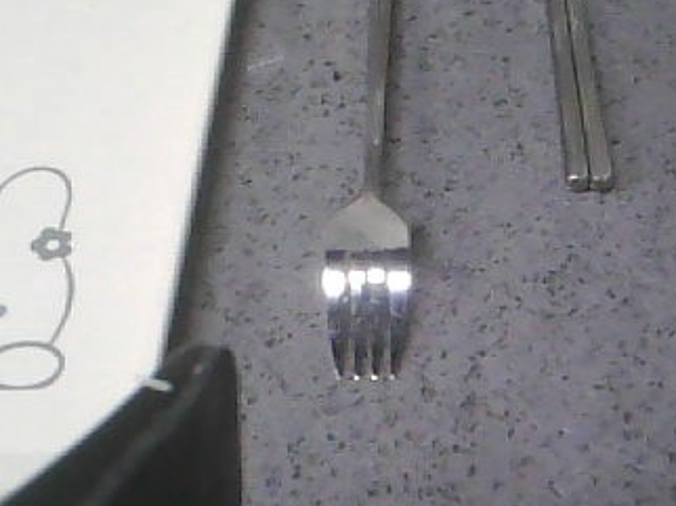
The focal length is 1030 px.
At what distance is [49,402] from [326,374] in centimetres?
7.2

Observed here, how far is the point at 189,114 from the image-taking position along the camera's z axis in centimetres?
33.3

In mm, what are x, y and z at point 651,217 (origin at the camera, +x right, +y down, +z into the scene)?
(93, -10, 299)

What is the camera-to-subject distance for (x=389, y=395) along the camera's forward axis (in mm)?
280

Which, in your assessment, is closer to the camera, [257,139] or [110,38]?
[257,139]

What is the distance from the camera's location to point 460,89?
331 mm

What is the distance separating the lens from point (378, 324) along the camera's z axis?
29.0cm

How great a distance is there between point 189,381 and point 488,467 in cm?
17.4

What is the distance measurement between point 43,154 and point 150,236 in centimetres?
4.9

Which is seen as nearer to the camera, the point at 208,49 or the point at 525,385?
the point at 525,385

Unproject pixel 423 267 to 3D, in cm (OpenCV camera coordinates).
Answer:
(2.4, 0.4, 29.8)

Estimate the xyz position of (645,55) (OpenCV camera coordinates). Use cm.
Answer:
(10.2, -6.5, 33.1)

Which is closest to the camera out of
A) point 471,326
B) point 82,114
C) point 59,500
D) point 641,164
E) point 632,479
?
point 59,500

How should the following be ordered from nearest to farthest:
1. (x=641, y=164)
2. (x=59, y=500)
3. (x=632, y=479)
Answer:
(x=59, y=500), (x=632, y=479), (x=641, y=164)

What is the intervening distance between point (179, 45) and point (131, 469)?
275 mm

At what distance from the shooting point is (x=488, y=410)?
0.901 ft

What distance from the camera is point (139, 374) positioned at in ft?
0.944

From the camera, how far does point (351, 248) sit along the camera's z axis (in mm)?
302

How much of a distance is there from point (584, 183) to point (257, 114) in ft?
0.350

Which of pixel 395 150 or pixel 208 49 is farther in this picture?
pixel 208 49

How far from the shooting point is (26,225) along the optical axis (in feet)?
1.043

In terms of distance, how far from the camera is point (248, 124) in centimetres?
33.1

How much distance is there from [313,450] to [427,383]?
3.4cm
